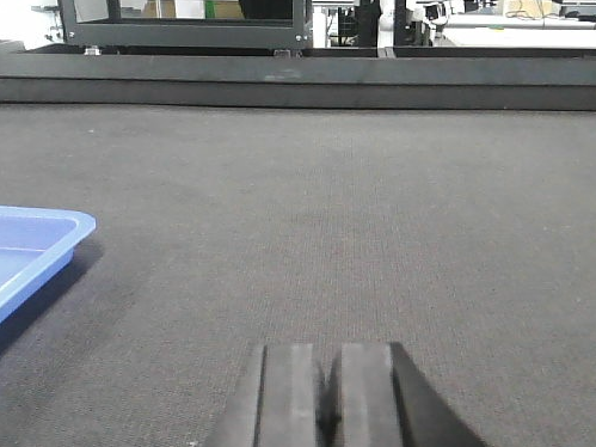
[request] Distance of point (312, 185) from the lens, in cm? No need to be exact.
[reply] About 64 centimeters
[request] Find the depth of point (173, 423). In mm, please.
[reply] About 316 millimeters
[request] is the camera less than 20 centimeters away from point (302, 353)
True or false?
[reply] True
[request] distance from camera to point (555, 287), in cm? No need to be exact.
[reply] About 44 centimeters
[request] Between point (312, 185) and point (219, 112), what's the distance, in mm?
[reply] About 356 millimeters
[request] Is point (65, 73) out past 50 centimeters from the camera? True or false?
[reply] True
